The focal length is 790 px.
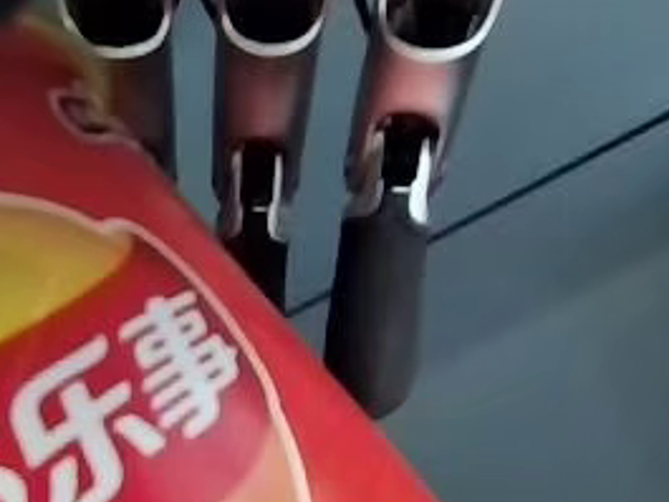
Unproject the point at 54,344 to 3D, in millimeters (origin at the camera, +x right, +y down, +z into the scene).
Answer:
(-27, 9, 72)

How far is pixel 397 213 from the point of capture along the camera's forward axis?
0.12 meters

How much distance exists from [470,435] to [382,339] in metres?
0.19

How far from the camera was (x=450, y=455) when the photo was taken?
1.000 feet

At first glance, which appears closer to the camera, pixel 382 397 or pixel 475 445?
pixel 382 397

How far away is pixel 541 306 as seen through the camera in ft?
1.01

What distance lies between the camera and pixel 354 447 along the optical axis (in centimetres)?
8.1

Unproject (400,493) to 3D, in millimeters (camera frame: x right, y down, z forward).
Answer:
(7, 25, 82)

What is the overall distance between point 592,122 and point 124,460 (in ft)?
0.90

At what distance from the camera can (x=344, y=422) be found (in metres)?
0.08

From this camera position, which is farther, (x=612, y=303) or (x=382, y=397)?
(x=612, y=303)

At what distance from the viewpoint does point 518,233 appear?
0.31 m

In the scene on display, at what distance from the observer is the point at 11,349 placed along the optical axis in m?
0.07

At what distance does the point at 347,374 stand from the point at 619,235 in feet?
0.68

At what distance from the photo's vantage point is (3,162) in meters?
0.08

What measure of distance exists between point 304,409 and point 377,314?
4.8 centimetres

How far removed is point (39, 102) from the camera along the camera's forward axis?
0.09 metres

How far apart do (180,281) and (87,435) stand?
1.9cm

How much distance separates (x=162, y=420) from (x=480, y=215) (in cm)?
25.2

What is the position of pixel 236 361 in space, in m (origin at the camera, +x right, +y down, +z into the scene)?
(-0.010, 0.011, 0.079)
